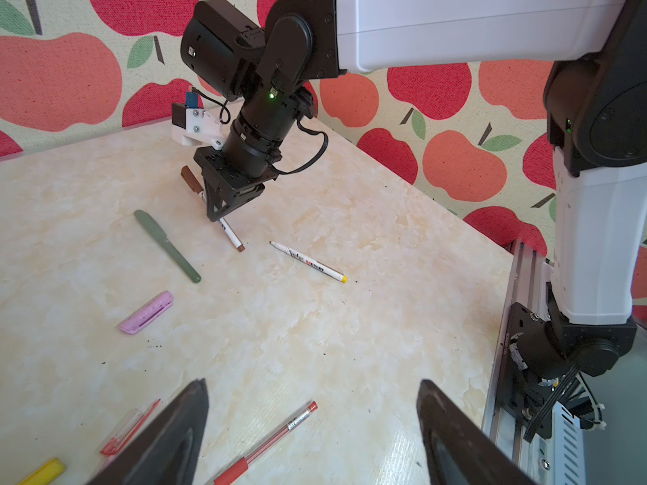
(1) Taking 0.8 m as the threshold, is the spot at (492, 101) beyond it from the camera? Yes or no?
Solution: no
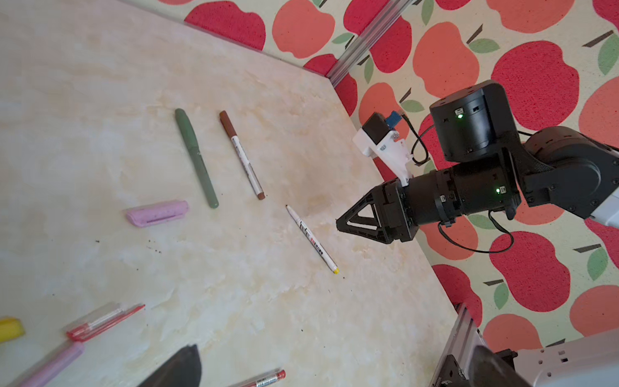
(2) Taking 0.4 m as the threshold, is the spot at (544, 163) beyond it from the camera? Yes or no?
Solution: no
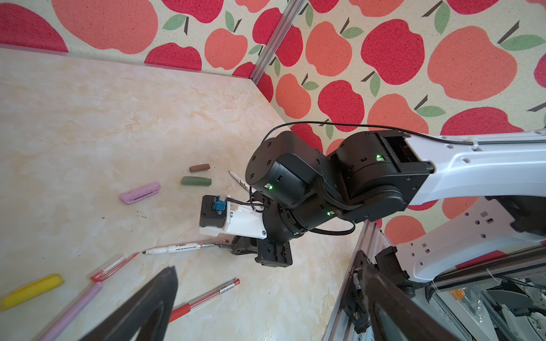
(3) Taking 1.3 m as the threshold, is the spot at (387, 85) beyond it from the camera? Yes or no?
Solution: no
